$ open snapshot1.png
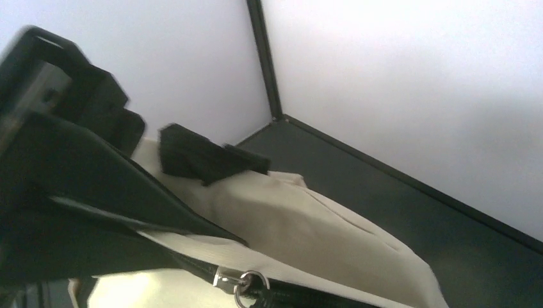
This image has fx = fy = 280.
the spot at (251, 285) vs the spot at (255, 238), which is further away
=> spot at (255, 238)
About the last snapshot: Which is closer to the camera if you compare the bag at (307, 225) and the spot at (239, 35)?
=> bag at (307, 225)
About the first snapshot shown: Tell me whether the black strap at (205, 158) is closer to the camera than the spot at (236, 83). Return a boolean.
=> true
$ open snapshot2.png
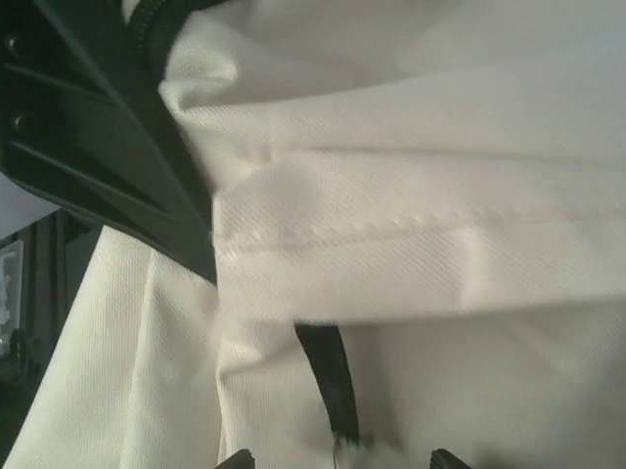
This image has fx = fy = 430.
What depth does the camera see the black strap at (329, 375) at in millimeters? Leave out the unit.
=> 120
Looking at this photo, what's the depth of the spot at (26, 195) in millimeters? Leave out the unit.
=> 578
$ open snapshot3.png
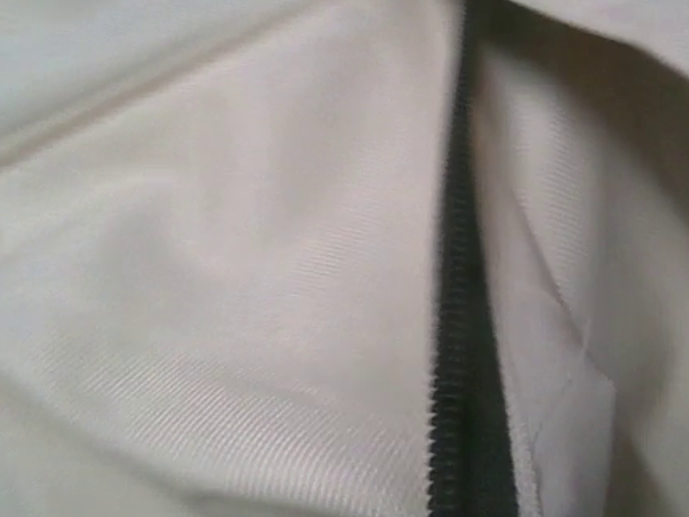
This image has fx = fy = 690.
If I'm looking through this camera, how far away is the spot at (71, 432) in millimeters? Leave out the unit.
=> 197
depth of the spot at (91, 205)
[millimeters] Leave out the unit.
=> 237
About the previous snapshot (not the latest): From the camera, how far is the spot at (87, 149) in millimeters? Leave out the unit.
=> 118
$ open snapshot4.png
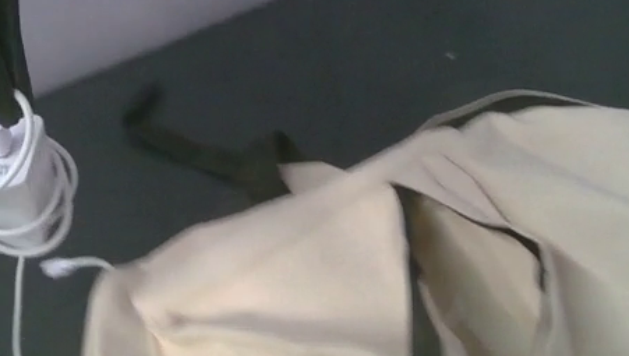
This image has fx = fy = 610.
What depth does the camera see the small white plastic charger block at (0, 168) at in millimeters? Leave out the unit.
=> 252
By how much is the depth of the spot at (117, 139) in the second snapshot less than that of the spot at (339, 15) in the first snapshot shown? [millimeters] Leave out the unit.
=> 428
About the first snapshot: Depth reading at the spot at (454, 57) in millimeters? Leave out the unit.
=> 417
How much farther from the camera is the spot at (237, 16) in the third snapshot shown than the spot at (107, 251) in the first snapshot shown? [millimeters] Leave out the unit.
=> 156
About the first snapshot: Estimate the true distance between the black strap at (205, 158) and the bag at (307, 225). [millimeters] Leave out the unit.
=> 61
